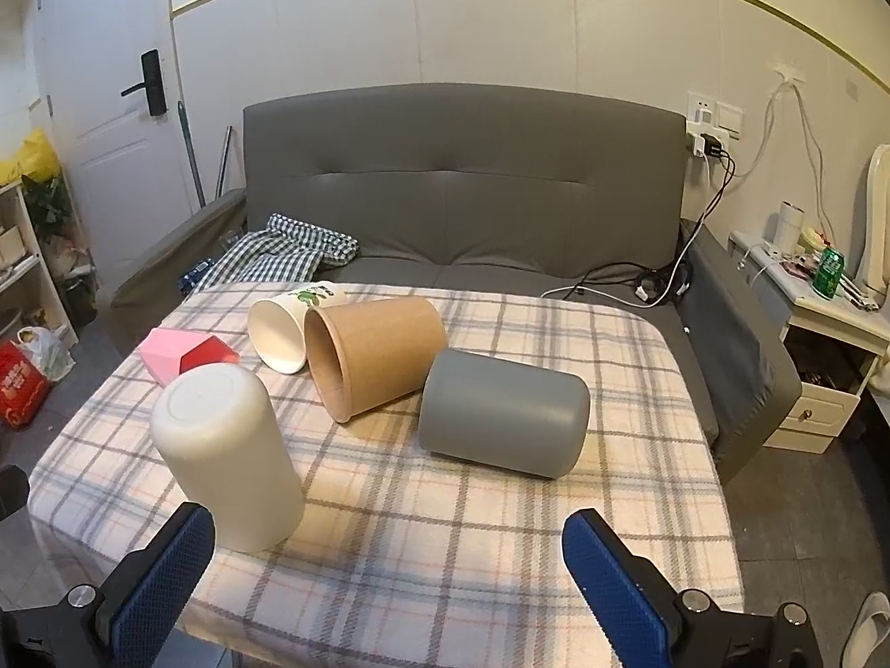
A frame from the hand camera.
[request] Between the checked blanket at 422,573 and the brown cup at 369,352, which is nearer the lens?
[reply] the checked blanket
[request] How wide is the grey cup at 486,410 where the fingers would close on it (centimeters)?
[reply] approximately 6.6 centimeters
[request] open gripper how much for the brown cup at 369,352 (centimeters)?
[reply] approximately 7.4 centimeters
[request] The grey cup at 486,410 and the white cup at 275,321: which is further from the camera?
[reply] the white cup
